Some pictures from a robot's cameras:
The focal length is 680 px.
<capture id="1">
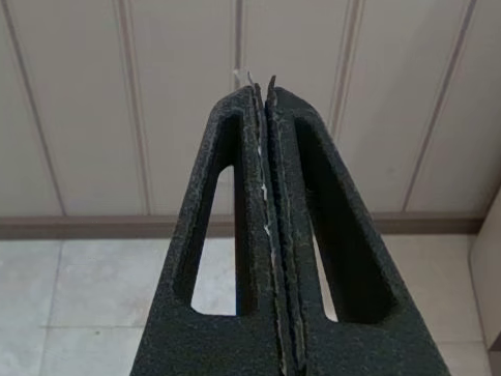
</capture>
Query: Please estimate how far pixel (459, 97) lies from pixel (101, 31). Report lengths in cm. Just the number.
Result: 43.7
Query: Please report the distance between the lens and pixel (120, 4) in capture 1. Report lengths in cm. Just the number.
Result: 69.1
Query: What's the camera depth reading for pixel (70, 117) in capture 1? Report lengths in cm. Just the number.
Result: 82.2
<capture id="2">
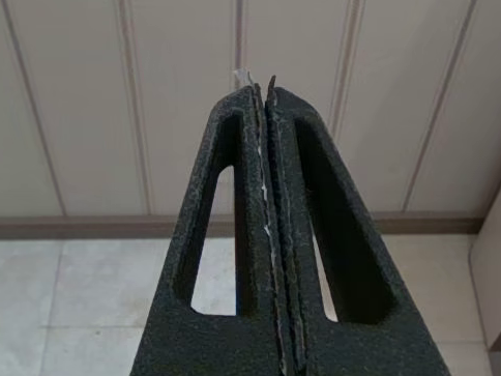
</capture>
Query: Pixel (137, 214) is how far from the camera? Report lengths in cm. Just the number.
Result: 99.9
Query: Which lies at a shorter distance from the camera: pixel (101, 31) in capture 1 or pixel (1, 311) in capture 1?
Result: pixel (101, 31) in capture 1
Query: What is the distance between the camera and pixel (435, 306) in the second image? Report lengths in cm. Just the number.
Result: 99.4
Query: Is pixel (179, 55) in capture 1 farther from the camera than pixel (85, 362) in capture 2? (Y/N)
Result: N
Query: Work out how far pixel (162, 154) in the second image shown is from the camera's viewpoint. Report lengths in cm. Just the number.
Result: 89.2
